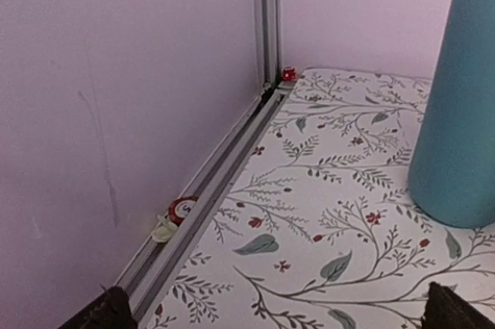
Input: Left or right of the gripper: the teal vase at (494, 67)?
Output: Right
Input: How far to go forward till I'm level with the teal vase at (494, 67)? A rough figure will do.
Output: 13 cm
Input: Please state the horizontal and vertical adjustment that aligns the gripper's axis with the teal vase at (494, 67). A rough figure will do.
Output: 13 cm to the right; 4 cm up
